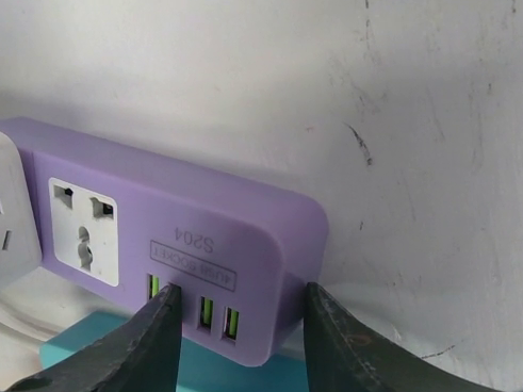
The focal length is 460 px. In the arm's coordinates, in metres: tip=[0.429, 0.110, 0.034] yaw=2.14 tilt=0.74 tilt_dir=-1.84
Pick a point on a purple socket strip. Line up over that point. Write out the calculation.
Purple socket strip: at (168, 230)
Going straight down, the gripper lands at: (239, 289)
Error right in the picture ≈ -0.016 m
Error up in the picture ≈ 0.022 m
Picture right, in the arm's axes = (cos(yaw), sin(yaw)) = (cos(2.14), sin(2.14)) = (-0.539, 0.842)
Picture up, in the arm's axes = (-sin(yaw), cos(yaw)) = (-0.842, -0.539)
Move = error right × picture right + error up × picture up = -0.016 × (-0.539, 0.842) + 0.022 × (-0.842, -0.539) = (-0.010, -0.025) m
Goal = tip + move = (0.429, 0.110) + (-0.010, -0.025) = (0.419, 0.085) m
Length of the move = √((-0.010)² + (-0.025)²) = 0.027 m
Lined up to begin with (within 0.02 m)? 0.027 ≥ 0.02, so no
